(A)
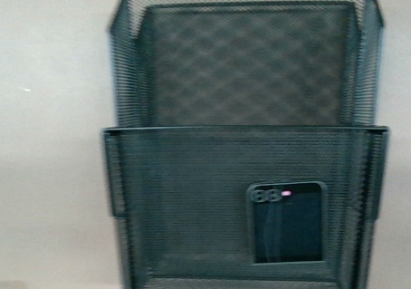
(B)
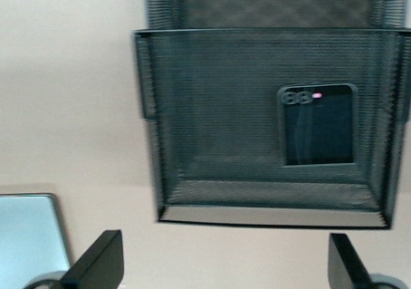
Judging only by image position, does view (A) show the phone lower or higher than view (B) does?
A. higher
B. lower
B. lower
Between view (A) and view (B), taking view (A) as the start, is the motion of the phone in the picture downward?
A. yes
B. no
B. no
